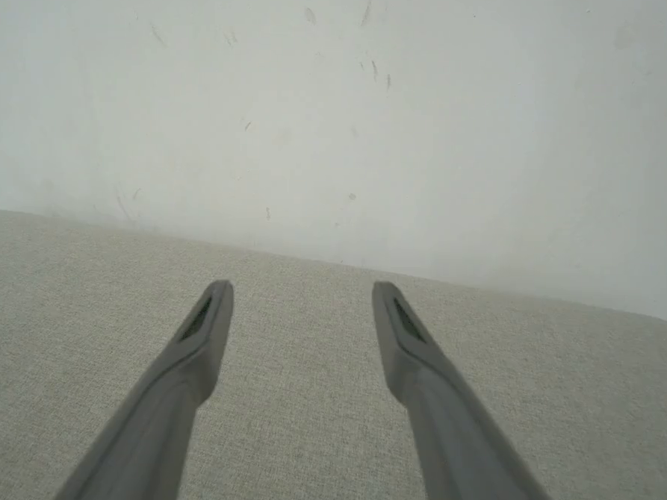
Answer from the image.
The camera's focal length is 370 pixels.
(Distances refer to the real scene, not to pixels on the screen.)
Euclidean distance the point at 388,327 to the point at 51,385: 27 cm
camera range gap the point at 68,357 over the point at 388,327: 17 cm
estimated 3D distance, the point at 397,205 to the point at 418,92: 14 cm
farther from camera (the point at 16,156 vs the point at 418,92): The point at 16,156
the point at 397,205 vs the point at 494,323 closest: The point at 494,323
